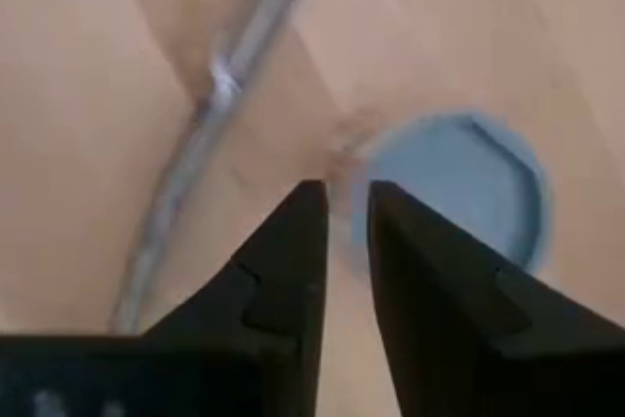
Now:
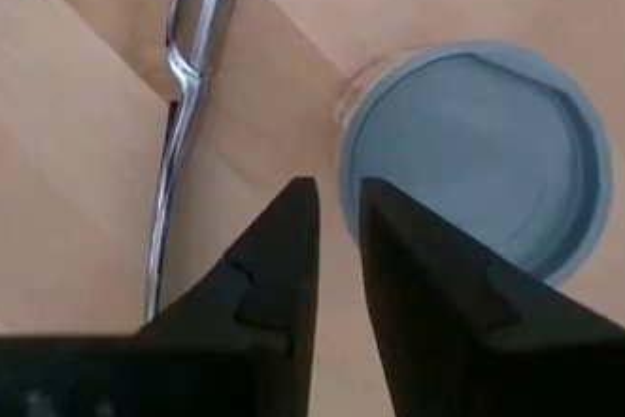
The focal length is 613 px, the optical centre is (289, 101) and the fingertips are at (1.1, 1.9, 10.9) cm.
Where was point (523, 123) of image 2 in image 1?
[484, 178]
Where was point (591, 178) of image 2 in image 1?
[534, 230]
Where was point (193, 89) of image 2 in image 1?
[226, 94]
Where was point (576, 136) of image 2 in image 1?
[532, 198]
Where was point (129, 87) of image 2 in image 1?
[165, 77]
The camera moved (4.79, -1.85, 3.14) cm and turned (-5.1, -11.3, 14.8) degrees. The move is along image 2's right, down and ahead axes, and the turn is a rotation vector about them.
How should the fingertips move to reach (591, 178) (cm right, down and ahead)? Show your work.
In image 1: (534, 230)
Lens distortion: small
Without the rotation = (534, 230) rotated by (5.1, 11.3, -14.8) degrees = (705, 96)
Parallax in x = 705 − 591 = 114 px
Pixels from centre = 705 − 289 = 416 px
Depth = (focal length × move right − pixels from centre × move ahead) ÷ parallax = (613 × 4.79 − 416 × 3.14) ÷ 114 = (2936.27 − 1306.24) ÷ 114 = 1630.03 ÷ 114 = 14.3 cm
Right of the camera = (x − centre x) × depth ÷ focal length = (591 − 289) × 14.3 ÷ 613 = 7.0 cm
Down from the camera = (y − centre y) × depth ÷ focal length = (178 − 101) × 14.3 ÷ 613 = 1.8 cm
Offset = (right, down, depth) − fingertips = (7.0, 1.8, 14.3) − (1.1, 1.9, 10.9) = (5.9, -0.1, 3.4) cm
Between the fingers? no
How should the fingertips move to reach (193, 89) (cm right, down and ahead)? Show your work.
In image 1: (226, 94)
Lens distortion: small
Without the rotation = (226, 94) rotated by (5.1, 11.3, -14.8) degrees = (339, 41)
Parallax in x = 339 − 193 = 146 px
Pixels from centre = 339 − 289 = 50 px
Depth = (focal length × move right − pixels from centre × move ahead) ÷ parallax = (613 × 4.79 − 50 × 3.14) ÷ 146 = (2936.27 − 157) ÷ 146 = 2779.27 ÷ 146 = 19.0 cm
Right of the camera = (x − centre x) × depth ÷ focal length = (193 − 289) × 19.0 ÷ 613 = -3.0 cm
Down from the camera = (y − centre y) × depth ÷ focal length = (89 − 101) × 19.0 ÷ 613 = -0.4 cm
Offset = (right, down, depth) − fingertips = (-3.0, -0.4, 19.0) − (1.1, 1.9, 10.9) = (-4.1, -2.3, 8.1) cm
Between the fingers? no
